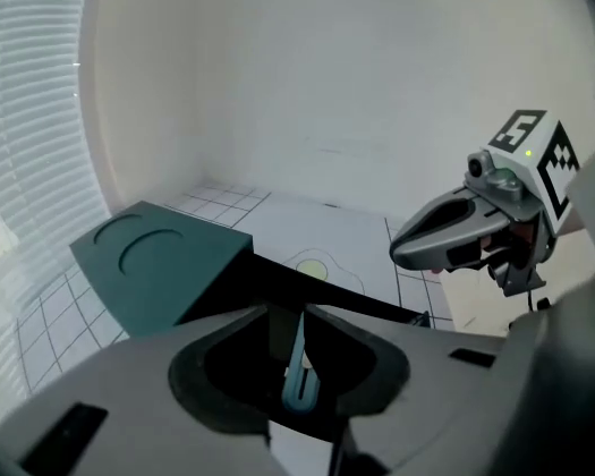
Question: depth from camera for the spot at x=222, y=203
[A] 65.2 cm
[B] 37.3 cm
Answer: [B]

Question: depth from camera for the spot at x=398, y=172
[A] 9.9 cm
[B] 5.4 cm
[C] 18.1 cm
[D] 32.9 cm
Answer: [D]

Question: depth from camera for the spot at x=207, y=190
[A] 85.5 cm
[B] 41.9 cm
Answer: [B]

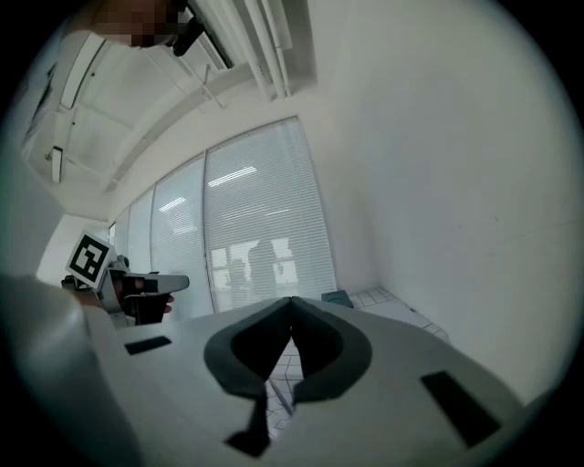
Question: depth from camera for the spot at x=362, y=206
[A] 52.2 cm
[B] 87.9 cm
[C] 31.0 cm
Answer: [B]

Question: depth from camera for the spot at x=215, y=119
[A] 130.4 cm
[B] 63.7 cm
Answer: [A]

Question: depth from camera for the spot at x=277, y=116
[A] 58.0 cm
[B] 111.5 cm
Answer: [B]

